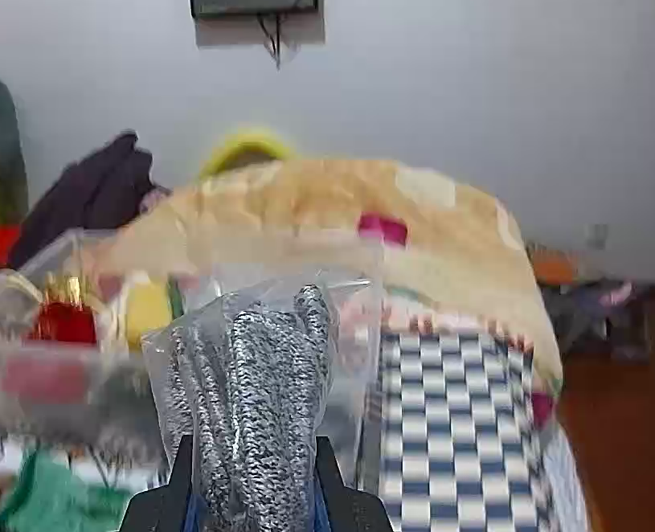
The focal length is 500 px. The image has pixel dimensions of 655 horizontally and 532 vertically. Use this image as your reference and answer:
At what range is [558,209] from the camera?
66.24 inches

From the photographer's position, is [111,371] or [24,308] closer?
[111,371]

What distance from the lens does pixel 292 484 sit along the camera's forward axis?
9.9 centimetres

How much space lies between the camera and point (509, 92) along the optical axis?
4.989 ft

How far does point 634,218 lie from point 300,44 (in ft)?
4.491

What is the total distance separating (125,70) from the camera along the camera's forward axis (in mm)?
1535

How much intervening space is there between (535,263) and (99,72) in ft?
5.283

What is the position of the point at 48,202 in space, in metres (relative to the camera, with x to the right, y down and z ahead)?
(-0.584, -0.151, 0.936)

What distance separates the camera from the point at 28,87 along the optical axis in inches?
60.90

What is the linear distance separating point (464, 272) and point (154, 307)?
576mm

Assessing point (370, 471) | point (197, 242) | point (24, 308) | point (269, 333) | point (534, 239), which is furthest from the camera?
point (534, 239)

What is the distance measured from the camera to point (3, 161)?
59.67 inches

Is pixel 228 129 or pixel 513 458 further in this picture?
pixel 228 129

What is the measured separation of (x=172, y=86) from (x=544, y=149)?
1.285 meters

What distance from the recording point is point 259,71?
1542 mm

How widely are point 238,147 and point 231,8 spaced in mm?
478

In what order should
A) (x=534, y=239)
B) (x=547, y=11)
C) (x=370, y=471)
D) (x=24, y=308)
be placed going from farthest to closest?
1. (x=534, y=239)
2. (x=547, y=11)
3. (x=24, y=308)
4. (x=370, y=471)

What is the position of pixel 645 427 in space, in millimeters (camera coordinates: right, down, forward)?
(916, 403, 1135)

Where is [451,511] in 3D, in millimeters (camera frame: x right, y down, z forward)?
(67, 122, 227)

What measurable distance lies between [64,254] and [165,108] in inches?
54.69

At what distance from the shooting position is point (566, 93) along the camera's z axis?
149.9cm

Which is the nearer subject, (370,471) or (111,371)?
(111,371)

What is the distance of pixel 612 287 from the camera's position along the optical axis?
1365mm
